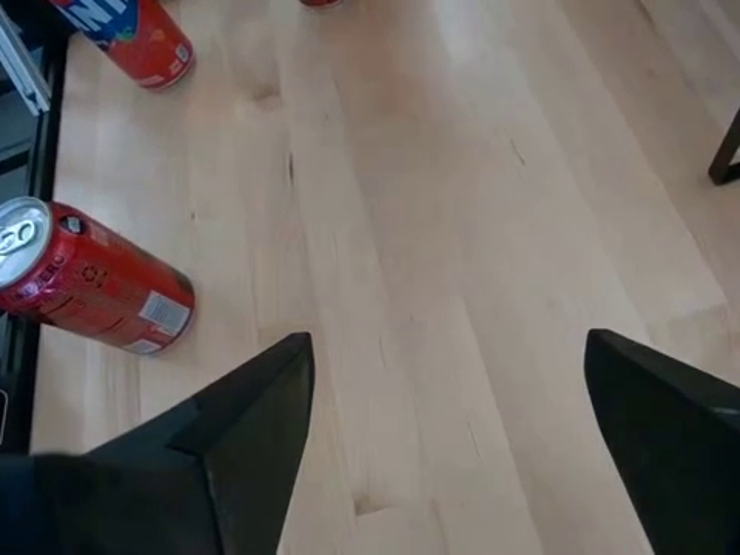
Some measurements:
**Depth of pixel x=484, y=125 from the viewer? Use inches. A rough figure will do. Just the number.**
14

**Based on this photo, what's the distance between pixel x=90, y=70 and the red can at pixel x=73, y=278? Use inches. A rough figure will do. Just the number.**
14

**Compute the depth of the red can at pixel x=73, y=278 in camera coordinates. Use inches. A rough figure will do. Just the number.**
11

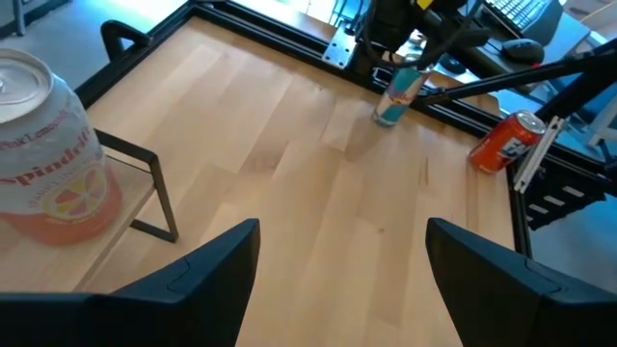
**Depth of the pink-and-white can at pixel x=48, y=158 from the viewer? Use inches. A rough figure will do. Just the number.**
6

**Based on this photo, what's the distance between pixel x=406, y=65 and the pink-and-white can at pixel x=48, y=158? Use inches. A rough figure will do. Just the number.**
19

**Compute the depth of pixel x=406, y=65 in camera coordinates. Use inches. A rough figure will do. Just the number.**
19

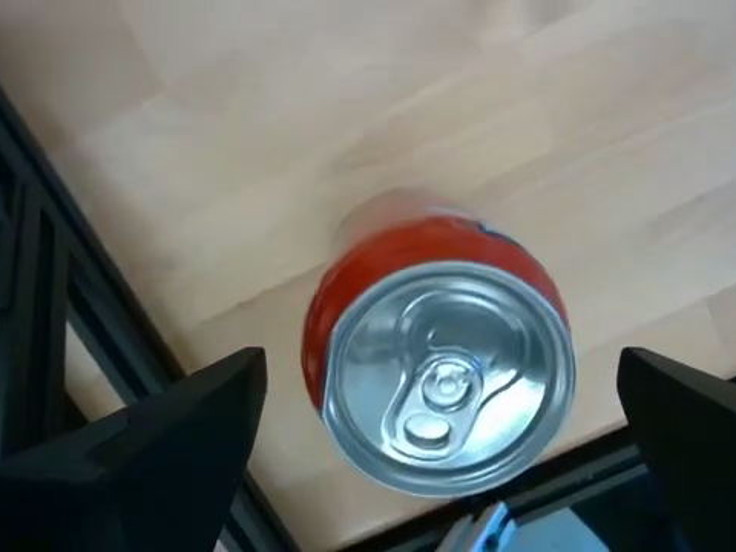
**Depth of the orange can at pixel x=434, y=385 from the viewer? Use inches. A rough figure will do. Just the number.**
4

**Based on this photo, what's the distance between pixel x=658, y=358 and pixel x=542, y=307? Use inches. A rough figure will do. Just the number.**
1

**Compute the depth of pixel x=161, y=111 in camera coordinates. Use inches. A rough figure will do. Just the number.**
8

